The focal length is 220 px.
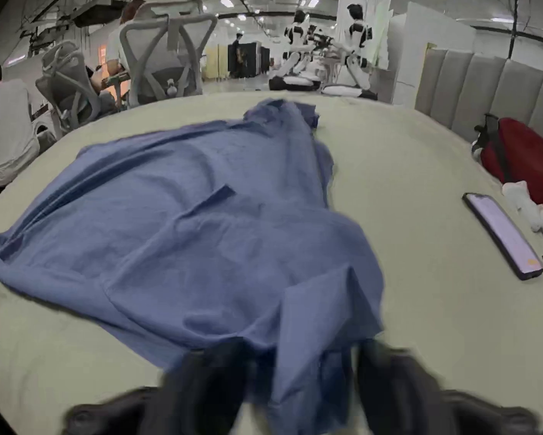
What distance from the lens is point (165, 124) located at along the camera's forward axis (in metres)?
0.515

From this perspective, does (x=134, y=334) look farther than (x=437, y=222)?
No

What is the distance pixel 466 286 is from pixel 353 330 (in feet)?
0.375

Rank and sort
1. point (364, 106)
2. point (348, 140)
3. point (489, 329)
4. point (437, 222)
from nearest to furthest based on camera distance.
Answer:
point (489, 329) → point (437, 222) → point (348, 140) → point (364, 106)

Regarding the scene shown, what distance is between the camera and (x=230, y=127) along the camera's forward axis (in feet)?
1.349

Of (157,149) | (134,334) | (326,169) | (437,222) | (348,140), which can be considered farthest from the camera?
(348,140)

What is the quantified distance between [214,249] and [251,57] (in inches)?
272.45

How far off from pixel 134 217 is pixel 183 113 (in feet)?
1.671

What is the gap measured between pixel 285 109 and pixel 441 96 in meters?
0.723

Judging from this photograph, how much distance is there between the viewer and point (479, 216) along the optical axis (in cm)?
20.6

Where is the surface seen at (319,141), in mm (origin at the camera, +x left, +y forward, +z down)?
(-76, 346, -128)

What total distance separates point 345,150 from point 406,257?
0.229 metres

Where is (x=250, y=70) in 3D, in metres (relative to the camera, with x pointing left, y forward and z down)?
(0.752, 5.550, -4.314)

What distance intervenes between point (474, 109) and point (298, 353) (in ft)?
2.764

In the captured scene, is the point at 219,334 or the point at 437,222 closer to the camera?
the point at 219,334

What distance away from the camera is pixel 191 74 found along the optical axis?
99.6cm

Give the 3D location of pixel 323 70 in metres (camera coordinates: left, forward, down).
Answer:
(-0.773, 3.171, -2.549)

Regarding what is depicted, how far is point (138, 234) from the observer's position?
0.186m

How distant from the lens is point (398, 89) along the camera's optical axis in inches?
87.03

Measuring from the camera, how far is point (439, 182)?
0.273 m

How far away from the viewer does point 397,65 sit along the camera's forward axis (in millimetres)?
2097

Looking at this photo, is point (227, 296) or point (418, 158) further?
point (418, 158)

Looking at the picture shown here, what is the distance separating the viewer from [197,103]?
71.9 cm
